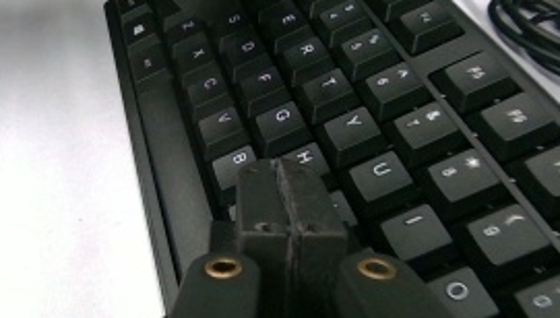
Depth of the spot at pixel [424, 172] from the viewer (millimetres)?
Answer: about 133 mm
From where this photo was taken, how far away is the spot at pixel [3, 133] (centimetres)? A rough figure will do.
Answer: about 21 cm
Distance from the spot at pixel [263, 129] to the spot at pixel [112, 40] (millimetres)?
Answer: about 102 mm
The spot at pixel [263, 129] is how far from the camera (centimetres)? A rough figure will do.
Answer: about 15 cm
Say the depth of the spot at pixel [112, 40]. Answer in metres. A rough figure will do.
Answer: about 0.21 m
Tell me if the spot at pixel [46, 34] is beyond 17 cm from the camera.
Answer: yes
